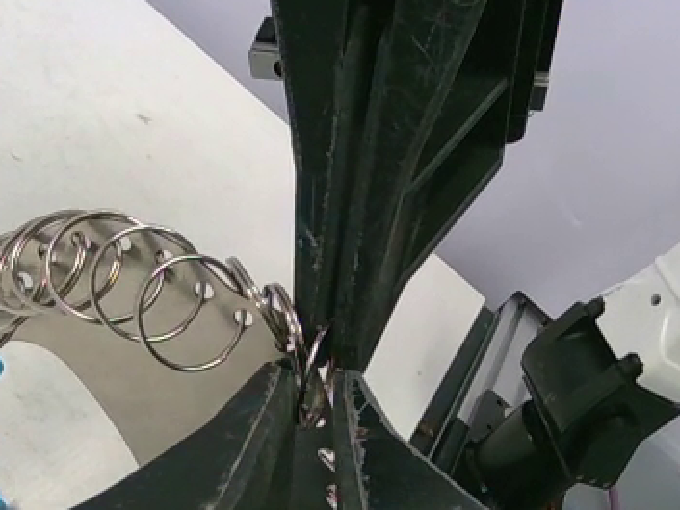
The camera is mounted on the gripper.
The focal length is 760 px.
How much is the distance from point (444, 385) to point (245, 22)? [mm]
445 mm
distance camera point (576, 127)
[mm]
719 mm
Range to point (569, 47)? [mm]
700 mm
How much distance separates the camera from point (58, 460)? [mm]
345 mm
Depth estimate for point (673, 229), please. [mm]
716 mm
